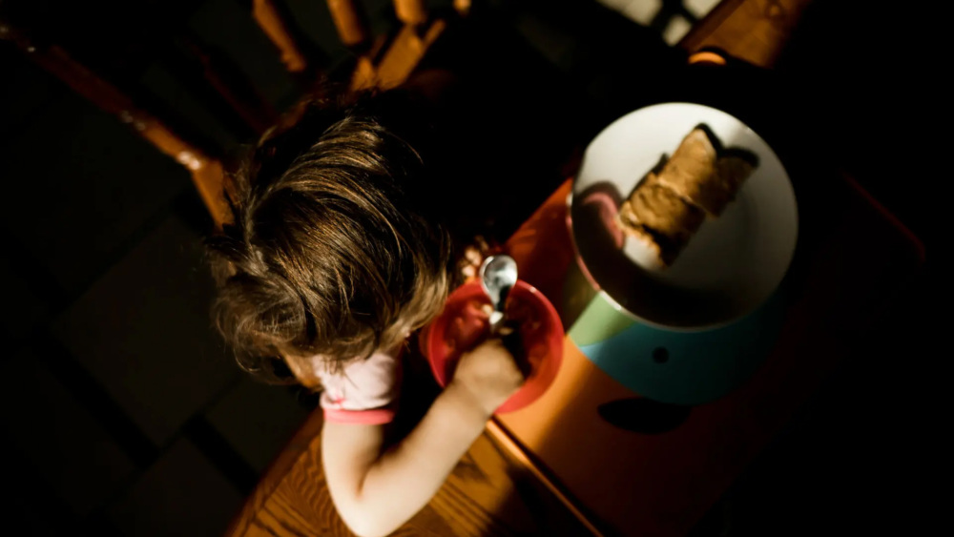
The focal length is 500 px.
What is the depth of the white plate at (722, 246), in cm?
60.3
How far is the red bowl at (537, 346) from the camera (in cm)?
62.5
